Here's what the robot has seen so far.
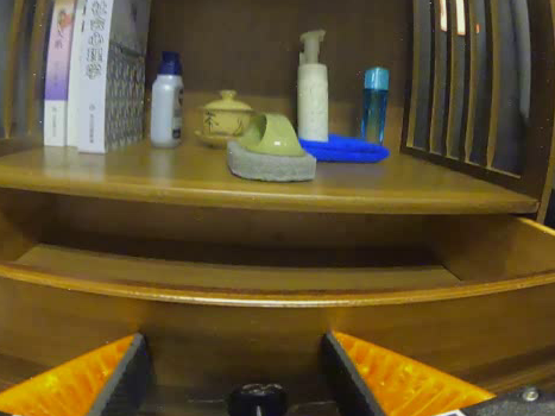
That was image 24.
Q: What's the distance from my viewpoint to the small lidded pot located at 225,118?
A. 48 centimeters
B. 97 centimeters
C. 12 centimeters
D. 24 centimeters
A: A. 48 centimeters
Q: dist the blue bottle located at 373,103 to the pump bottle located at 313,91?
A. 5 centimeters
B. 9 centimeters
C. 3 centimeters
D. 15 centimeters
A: B. 9 centimeters
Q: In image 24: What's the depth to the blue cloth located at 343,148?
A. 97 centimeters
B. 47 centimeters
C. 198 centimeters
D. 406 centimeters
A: B. 47 centimeters
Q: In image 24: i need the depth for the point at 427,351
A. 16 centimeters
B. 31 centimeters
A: A. 16 centimeters
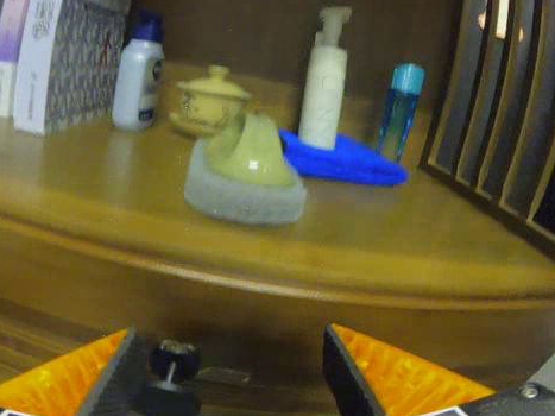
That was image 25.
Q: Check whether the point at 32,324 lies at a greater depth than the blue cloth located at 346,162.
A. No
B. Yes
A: A. No
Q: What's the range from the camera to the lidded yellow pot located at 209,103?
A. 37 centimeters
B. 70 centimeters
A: A. 37 centimeters
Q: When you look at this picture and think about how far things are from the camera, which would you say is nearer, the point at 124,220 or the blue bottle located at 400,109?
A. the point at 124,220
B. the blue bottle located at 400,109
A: A. the point at 124,220
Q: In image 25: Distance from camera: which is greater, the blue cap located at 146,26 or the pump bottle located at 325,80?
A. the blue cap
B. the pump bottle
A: B. the pump bottle
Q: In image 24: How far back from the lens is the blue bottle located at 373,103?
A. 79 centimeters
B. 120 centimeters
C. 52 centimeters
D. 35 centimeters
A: C. 52 centimeters
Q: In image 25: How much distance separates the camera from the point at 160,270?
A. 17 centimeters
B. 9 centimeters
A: A. 17 centimeters
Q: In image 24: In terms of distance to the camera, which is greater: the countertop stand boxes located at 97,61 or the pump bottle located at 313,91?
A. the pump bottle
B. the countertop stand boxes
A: A. the pump bottle
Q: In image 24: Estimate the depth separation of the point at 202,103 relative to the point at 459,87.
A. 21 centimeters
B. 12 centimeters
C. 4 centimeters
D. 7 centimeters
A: B. 12 centimeters
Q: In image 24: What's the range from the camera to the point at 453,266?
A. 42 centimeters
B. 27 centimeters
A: A. 42 centimeters
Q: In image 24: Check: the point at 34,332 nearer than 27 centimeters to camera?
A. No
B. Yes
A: B. Yes
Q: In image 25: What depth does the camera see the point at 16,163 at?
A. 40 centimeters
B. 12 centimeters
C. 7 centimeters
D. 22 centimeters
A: D. 22 centimeters
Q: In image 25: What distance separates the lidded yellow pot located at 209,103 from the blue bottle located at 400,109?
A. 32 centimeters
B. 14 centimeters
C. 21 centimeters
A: C. 21 centimeters
